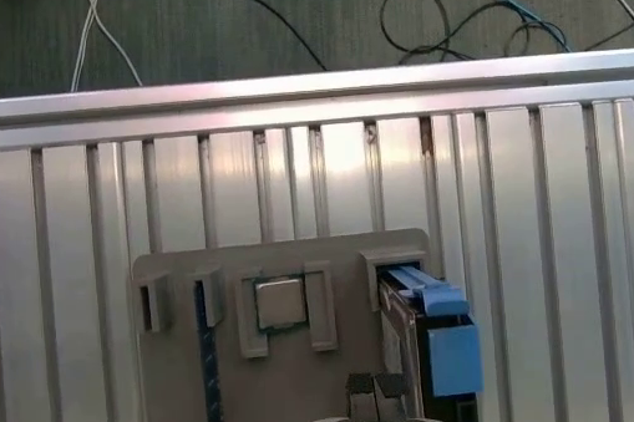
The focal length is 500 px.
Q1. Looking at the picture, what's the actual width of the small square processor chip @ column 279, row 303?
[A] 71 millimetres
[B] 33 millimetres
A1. [B]

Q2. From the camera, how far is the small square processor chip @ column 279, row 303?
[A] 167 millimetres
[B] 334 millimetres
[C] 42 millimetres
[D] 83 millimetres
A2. [B]

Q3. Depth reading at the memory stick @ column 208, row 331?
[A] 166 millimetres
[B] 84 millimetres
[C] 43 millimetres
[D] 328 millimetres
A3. [D]

